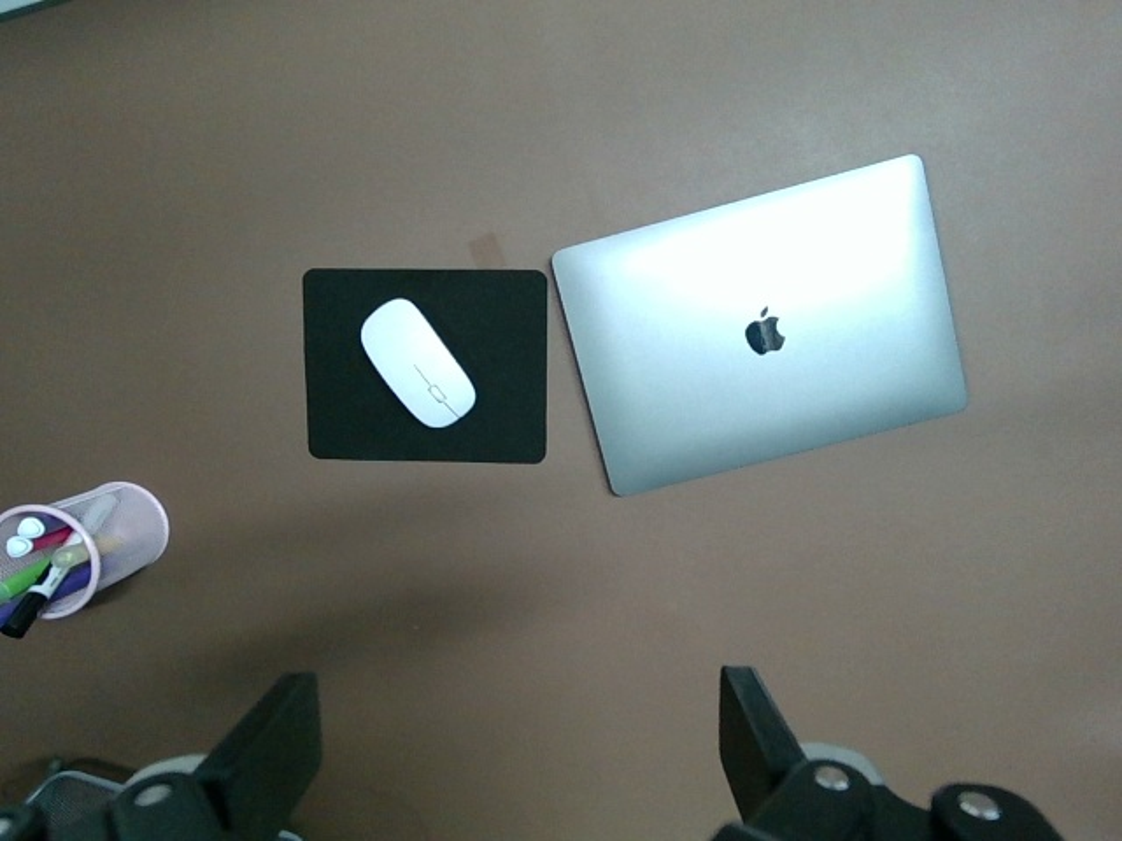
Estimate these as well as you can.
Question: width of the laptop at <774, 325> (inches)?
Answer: around 8.2 inches

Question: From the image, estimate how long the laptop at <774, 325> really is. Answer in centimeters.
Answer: around 30.1 centimeters

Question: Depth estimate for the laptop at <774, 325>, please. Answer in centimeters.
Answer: around 55.1 centimeters

